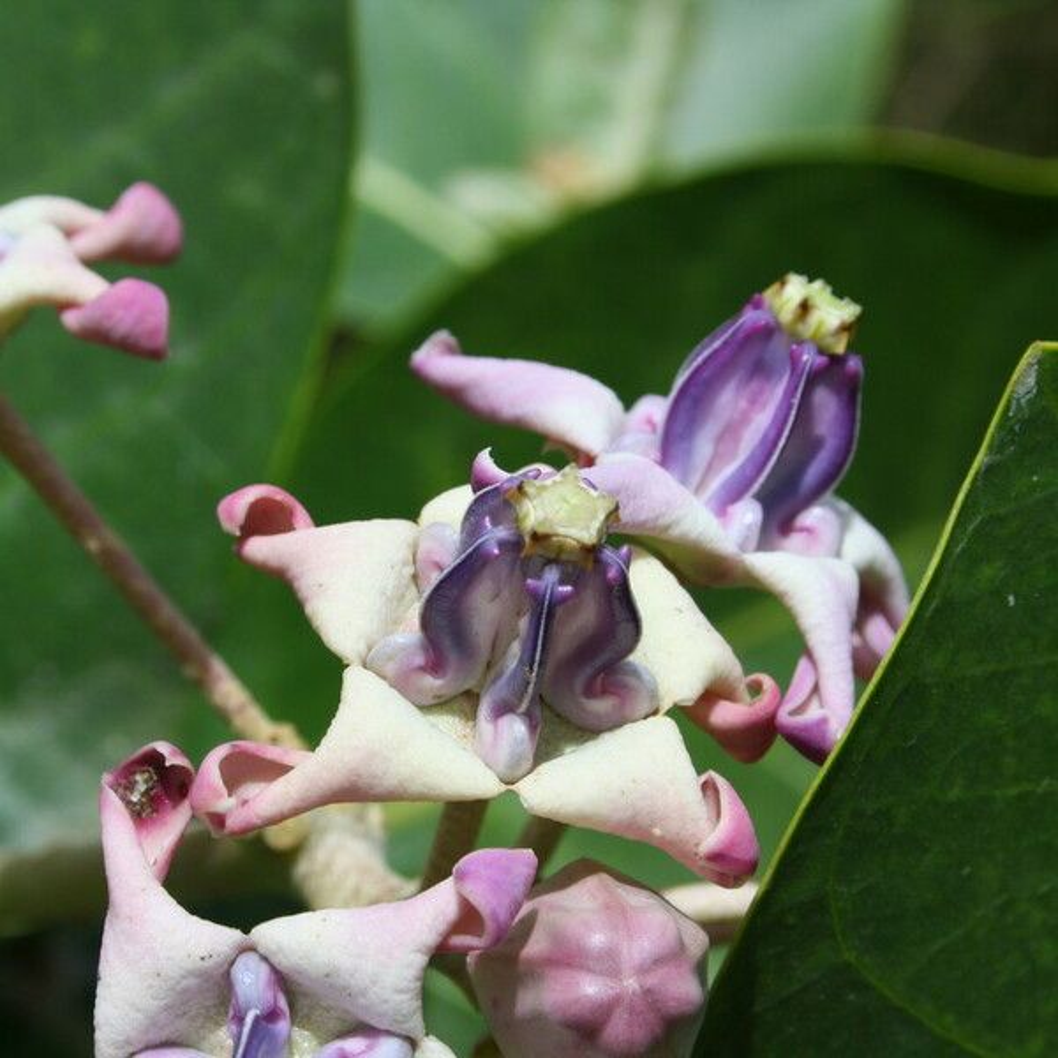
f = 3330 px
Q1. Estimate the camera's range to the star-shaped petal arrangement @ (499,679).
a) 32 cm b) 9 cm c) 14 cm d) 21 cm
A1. d

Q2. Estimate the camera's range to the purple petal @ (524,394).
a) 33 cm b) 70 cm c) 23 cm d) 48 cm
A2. c

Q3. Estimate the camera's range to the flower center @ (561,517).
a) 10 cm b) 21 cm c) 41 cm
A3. b

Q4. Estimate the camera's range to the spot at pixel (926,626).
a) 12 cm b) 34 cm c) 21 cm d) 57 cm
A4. c

